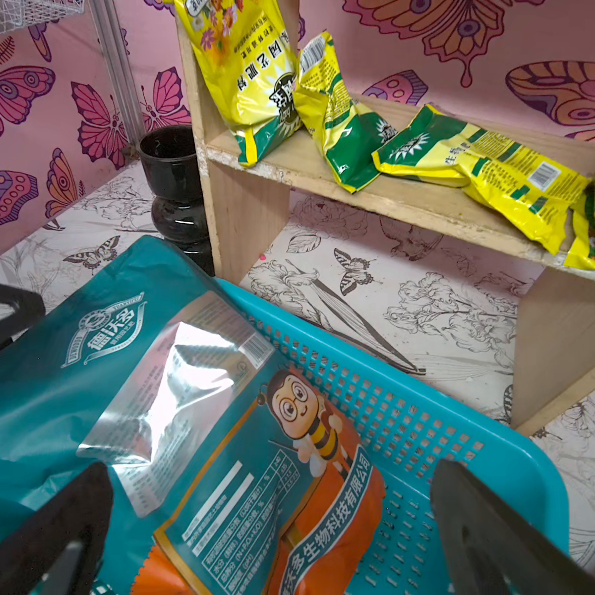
So in this frame, is the gripper off to the left or the right of the bag at pixel <238, 33>?
a: left
b: right
b

Which way along the image's horizontal axis does the teal basket at pixel <416, 428> need to go to meet the bag at pixel <238, 33>? Pick left or right.
a: left
b: right
a

Pretend the robot grabs the black pot at pixel <165, 147> and brings it to the teal basket at pixel <416, 428>. Does the gripper carry it left or right in the frame?
a: left
b: right
b

Moving forward 0.86m, would the gripper's fingertips go farther than the black pot at pixel <165, 147>?
a: Yes
b: No
a

Does sliding the teal basket at pixel <416, 428> across to the black pot at pixel <165, 147> bring it closer to the camera or take it farther from the camera?
a: farther
b: closer
a

Relative to the camera, is the black pot at pixel <165, 147> closer or farther than the bag at pixel <238, 33>?
a: closer
b: farther
b

